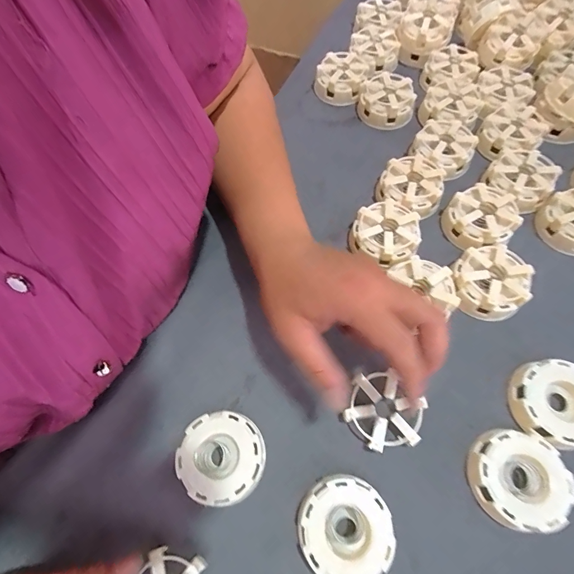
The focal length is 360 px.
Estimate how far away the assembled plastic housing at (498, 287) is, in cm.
33.4
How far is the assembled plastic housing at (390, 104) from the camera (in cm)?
44.2
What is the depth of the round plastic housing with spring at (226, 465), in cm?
28.2
